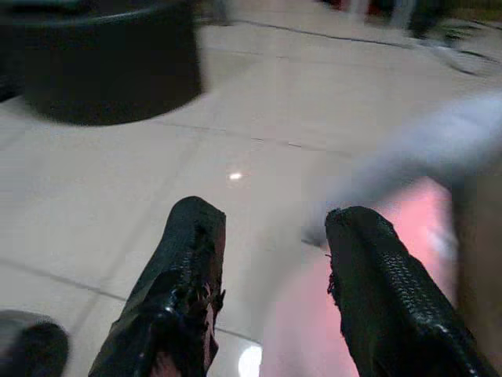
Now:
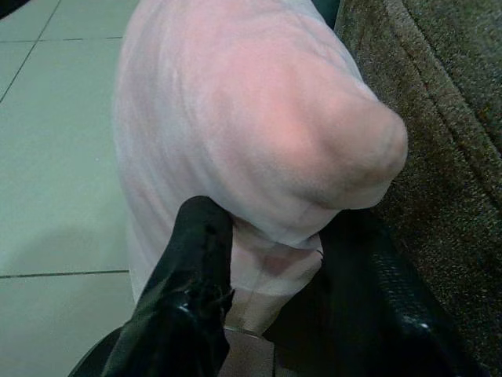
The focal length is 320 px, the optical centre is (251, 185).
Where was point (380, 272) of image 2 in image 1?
on the gripper
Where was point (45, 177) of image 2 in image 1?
hidden
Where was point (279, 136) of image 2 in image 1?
out of view
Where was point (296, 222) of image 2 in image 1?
out of view
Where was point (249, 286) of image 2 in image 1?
out of view
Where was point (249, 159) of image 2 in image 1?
out of view
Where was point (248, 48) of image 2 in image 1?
out of view
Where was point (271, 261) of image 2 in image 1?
out of view
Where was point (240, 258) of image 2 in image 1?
out of view
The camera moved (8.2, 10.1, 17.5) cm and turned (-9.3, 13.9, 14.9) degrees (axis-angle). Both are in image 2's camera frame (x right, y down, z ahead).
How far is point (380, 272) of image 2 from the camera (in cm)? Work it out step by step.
Same point in image 1: it moves with the camera, so can't triangulate
Depth: about 6.2 cm
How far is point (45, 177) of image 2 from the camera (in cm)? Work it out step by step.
Same point in image 1: hidden, so can't triangulate
Depth: about 53.5 cm
